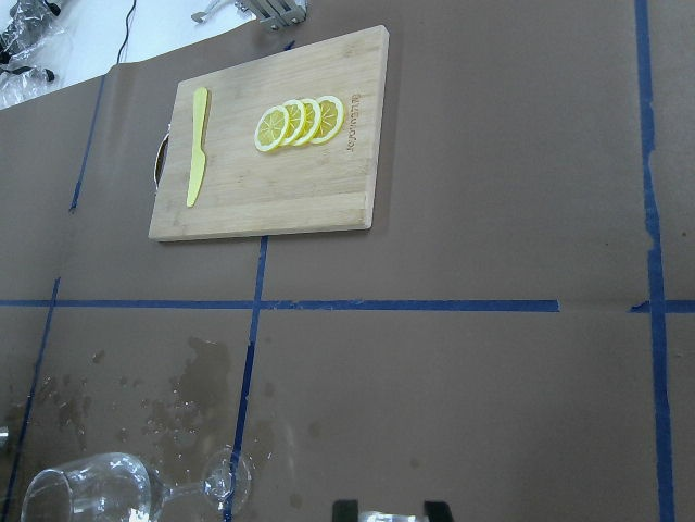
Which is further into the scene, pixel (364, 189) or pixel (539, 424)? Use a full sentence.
Measured from the camera, the farther of pixel (364, 189) and pixel (539, 424) is pixel (364, 189).
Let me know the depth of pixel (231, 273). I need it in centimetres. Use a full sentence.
From where the picture was taken, pixel (231, 273) is about 60.9 cm away.
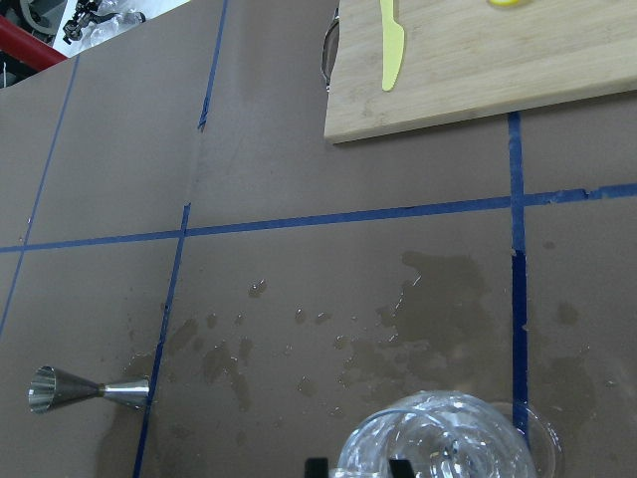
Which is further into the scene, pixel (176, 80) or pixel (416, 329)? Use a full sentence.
Measured from the camera, the farther of pixel (176, 80) and pixel (416, 329) is pixel (176, 80).
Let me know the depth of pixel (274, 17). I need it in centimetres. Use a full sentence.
From where the picture was taken, pixel (274, 17) is about 61.7 cm away.
